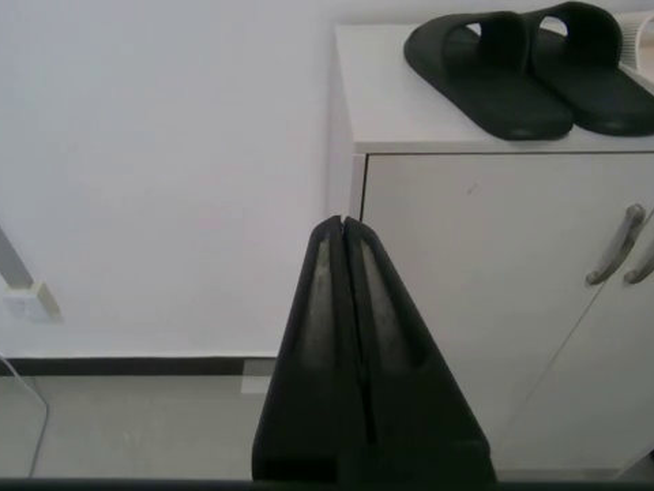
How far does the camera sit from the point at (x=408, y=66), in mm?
461 mm
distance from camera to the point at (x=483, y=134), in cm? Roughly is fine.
36 cm
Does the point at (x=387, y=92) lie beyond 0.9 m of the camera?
no
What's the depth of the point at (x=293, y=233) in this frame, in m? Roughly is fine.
0.80 m
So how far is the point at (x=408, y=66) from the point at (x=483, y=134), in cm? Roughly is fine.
15 cm
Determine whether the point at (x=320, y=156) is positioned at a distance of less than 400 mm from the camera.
no
